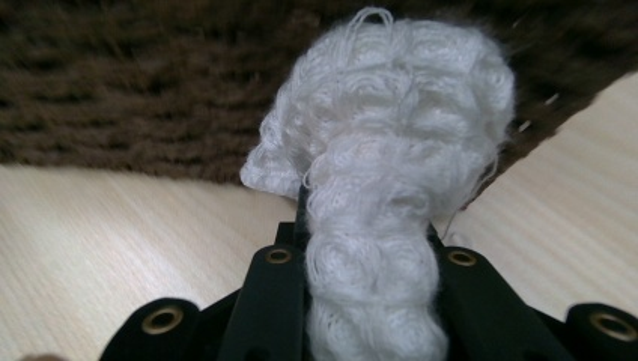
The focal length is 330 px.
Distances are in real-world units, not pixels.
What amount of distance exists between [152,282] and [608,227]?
177mm

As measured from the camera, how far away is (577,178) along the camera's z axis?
0.138 m

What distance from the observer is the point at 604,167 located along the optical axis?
5.51 inches

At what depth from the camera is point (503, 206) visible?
5.19 inches

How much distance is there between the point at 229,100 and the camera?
0.083 metres

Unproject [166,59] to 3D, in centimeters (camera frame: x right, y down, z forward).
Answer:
(-3.3, -2.6, 7.1)

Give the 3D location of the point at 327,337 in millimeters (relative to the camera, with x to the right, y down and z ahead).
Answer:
(2, 30, 61)

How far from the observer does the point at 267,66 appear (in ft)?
0.215

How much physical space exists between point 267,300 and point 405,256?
0.028m

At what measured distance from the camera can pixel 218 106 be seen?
86mm

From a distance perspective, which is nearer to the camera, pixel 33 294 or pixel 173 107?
pixel 173 107

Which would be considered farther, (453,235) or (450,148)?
(453,235)

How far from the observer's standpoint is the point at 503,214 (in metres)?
0.131

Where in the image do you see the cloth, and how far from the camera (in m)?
(391, 136), 0.065 m

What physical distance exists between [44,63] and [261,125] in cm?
5.2

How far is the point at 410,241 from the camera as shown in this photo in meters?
0.066

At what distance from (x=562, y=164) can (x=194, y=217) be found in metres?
0.155
